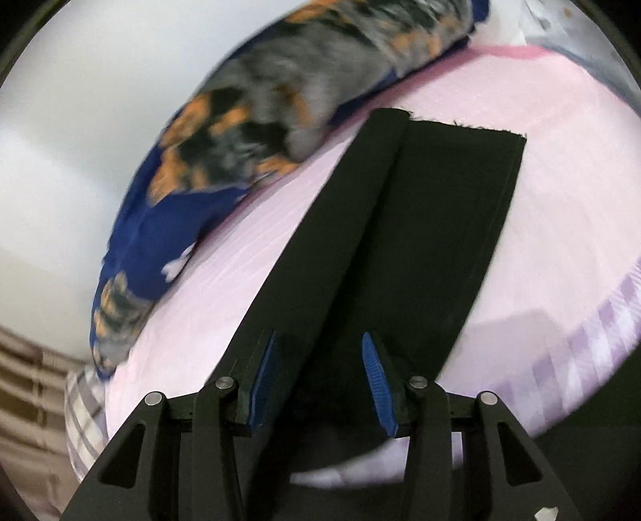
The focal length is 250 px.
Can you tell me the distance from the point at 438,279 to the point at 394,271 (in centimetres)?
2.6

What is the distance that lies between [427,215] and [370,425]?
12.7 centimetres

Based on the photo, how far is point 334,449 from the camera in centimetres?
11.7

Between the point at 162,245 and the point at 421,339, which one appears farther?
the point at 162,245

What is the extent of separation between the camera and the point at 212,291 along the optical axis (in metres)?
0.248

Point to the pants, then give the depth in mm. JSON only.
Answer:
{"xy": [408, 249], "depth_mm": 137}

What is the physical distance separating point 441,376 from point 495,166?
5.32 inches

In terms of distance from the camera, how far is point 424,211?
0.458ft

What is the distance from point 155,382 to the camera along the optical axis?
275 millimetres

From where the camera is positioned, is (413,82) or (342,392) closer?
(342,392)

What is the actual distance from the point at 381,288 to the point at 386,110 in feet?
0.542

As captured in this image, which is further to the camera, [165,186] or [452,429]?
[165,186]

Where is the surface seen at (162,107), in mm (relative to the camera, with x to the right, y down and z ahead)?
(-212, -221, 224)

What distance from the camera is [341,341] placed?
5.41 inches

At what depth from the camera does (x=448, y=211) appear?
13.1 cm

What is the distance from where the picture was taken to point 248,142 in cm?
18.7

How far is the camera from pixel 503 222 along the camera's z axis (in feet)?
0.364

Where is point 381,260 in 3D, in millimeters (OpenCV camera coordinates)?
(36, -7, 144)
